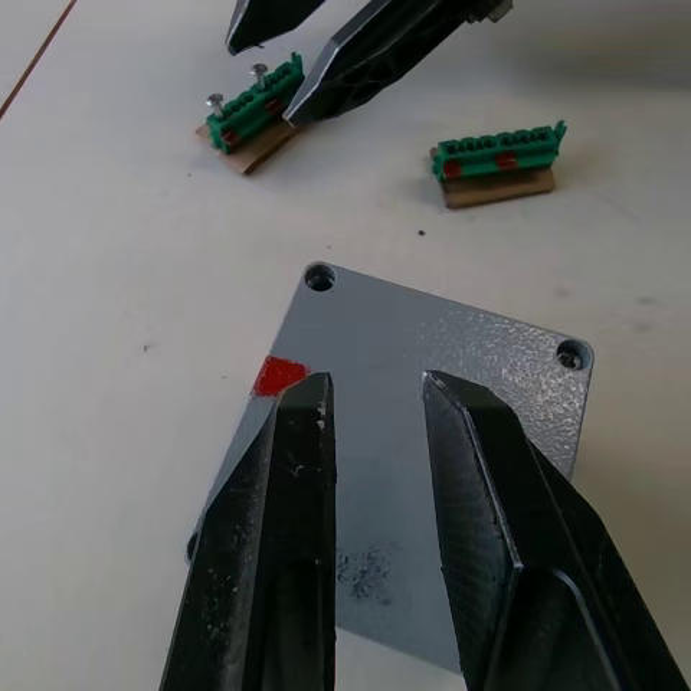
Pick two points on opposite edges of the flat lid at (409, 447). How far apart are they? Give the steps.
Real size ~ 7.6 cm
Endpoints: (354, 632), (454, 301)
Apparent size = sqrt((454 - 354)**2 + (632 - 301)**2) = 346 px
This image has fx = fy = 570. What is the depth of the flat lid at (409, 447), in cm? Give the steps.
Distance = focal length * real size / apparent size = 570 * 7.6 / 346 = 12.5 cm
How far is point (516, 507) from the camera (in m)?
0.063
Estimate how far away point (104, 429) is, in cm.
18.2
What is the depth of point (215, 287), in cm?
20.6
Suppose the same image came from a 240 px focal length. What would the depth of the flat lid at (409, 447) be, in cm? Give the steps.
Distance = focal length * real size / apparent size = 240 * 7.6 / 346 = 5.3 cm
